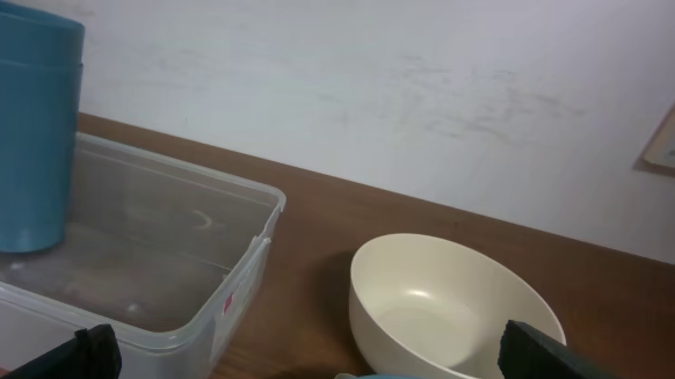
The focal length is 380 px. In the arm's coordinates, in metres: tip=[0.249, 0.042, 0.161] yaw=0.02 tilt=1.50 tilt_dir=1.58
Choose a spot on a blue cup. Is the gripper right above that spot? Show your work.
Blue cup: at (17, 139)
Spot straight below the gripper: below the picture
Error right in the picture ~ -0.209 m
Error up in the picture ~ 0.204 m
Picture right, in the arm's axes = (cos(yaw), sin(yaw)) = (cos(0.02), sin(0.02)) = (1.000, 0.020)
Picture up, in the arm's axes = (-sin(yaw), cos(yaw)) = (-0.020, 1.000)
Move = error right * picture right + error up * picture up = -0.209 * (1.000, 0.020) + 0.204 * (-0.020, 1.000) = (-0.213, 0.200) m
Target = tip + move = (0.249, 0.042) + (-0.213, 0.200) = (0.036, 0.242) m
Distance to move = sqrt((-0.213)**2 + 0.200**2) = 0.292 m
Lined up (within 0.02 m)? 0.292 >= 0.02, so no
